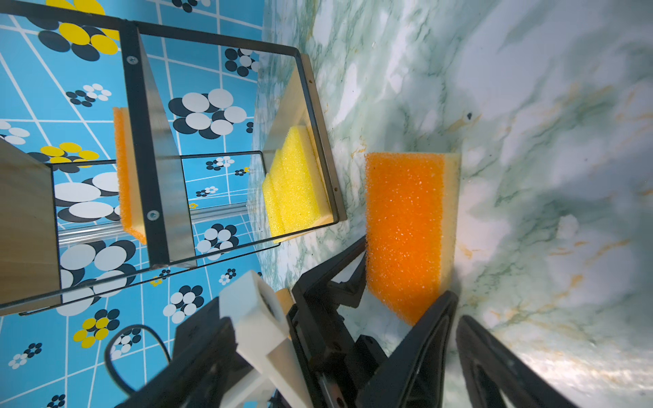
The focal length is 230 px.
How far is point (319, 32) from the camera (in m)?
0.253
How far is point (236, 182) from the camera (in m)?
0.854
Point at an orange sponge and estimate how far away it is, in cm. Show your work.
Location: (413, 182)
Edges: (409, 323), (413, 153)
Span in pixels = sqrt((413 - 409)**2 + (323 - 153)**2) = 170 px
Actual span ~ 11.3 cm
Distance from the camera = focal length * actual span / span in pixels = 230 * 11.3 / 170 = 15.3 cm
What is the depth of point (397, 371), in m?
0.114
